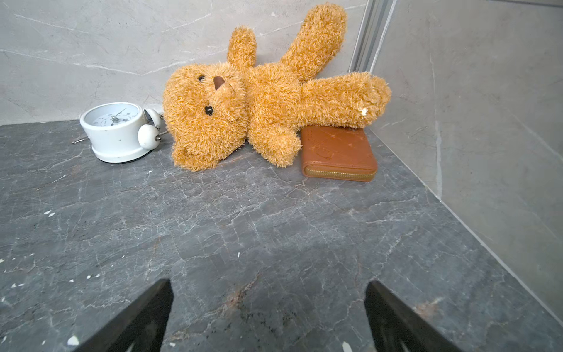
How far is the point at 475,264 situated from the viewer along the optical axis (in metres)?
0.203

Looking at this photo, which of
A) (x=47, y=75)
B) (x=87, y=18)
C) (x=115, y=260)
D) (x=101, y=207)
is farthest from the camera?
(x=47, y=75)

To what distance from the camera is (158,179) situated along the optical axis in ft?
0.877

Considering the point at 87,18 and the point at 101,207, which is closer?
the point at 101,207

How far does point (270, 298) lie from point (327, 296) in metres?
0.051

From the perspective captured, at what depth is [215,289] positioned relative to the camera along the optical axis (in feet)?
0.584

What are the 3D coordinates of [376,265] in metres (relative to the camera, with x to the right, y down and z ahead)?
(0.106, 0.084, 0.198)

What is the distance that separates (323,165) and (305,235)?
9.5cm

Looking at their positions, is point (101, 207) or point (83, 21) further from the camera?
point (83, 21)

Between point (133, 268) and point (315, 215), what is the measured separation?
19.4 centimetres

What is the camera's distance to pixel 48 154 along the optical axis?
0.982 ft

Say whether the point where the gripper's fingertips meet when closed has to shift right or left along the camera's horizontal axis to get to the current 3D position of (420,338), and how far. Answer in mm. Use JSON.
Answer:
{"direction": "right", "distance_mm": 46}

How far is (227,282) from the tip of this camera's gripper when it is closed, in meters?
0.104

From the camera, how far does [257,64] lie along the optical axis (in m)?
0.415

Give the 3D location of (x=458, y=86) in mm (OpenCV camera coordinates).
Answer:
(280, -125, 294)

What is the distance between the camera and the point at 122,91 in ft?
1.228

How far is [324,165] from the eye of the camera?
0.268m

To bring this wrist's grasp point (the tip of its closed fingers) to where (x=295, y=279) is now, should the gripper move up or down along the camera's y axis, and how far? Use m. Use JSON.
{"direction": "down", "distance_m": 0.040}

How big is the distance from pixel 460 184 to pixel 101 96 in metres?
0.632

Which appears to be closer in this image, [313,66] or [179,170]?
[179,170]

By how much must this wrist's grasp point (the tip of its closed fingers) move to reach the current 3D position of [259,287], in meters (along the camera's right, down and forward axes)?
(-0.011, 0.044, 0.085)

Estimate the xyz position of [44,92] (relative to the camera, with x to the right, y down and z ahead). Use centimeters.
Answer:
(-38.8, -13.4, 33.6)

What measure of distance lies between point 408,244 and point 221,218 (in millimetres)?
209

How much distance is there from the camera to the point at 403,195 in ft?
0.869

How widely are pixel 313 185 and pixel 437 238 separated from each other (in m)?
0.149

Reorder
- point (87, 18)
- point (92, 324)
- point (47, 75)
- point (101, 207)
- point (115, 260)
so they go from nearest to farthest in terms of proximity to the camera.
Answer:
point (92, 324), point (115, 260), point (101, 207), point (87, 18), point (47, 75)

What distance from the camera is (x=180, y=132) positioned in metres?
0.254
